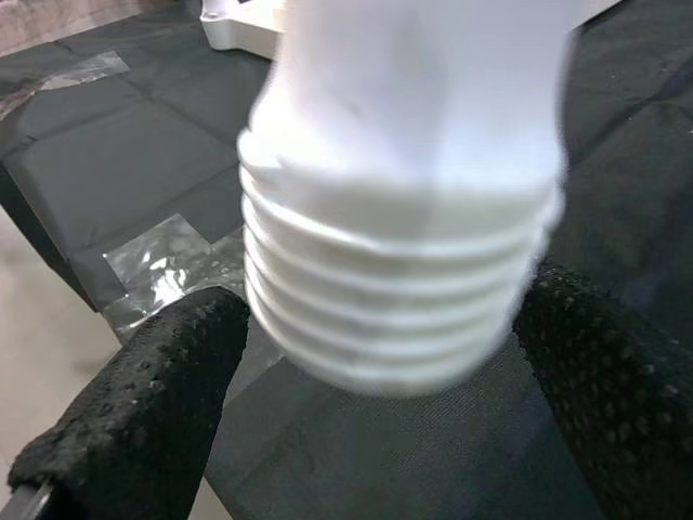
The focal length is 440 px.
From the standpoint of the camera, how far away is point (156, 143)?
1.336 ft

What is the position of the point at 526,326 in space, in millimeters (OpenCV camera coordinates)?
(34, 13, 85)

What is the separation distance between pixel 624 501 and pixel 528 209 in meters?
0.045

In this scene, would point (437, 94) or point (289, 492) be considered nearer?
point (437, 94)

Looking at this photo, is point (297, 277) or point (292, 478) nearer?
point (297, 277)

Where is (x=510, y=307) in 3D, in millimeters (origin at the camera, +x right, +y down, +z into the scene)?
(31, 9, 86)

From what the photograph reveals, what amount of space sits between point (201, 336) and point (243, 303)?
1.7cm

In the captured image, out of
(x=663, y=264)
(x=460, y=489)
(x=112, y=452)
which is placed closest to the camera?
(x=112, y=452)

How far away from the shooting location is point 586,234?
249 millimetres

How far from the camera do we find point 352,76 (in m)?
0.062

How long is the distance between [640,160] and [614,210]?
58mm

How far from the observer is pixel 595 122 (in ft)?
1.080

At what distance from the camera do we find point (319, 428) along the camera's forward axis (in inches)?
7.65

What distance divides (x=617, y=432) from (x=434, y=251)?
3.7cm

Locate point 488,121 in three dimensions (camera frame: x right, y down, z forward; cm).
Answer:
(2.0, -2.0, 6.5)

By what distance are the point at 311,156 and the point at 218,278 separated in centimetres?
22.2

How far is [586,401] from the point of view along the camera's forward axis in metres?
0.070

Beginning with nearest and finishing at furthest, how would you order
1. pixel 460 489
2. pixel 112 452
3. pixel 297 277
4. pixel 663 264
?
1. pixel 112 452
2. pixel 297 277
3. pixel 460 489
4. pixel 663 264

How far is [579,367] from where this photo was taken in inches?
2.84

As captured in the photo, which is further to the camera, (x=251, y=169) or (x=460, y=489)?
(x=460, y=489)

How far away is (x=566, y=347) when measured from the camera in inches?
2.96

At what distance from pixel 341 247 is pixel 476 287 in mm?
26

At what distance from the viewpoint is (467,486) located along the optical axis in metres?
0.166
